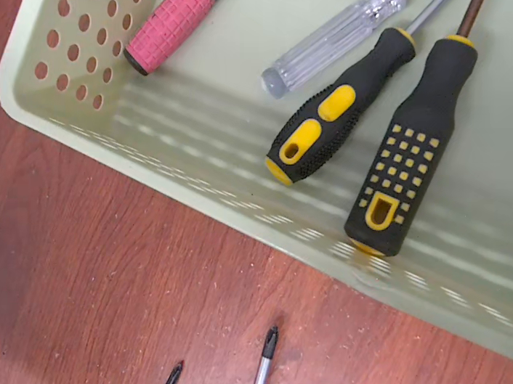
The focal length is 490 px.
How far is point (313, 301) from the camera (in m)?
0.245
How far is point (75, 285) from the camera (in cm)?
29.1
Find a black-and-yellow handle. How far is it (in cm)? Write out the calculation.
Pixel: (315, 132)
Edge pixels: (273, 174), (410, 37)
Size in the image = sqrt((410 - 273)^2 + (174 - 37)^2) = 194 px
Actual size: about 8.6 cm
Distance from the camera = focal length * actual size / size in the image = 490 * 8.6 / 194 = 21.7 cm
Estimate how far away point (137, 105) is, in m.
0.286
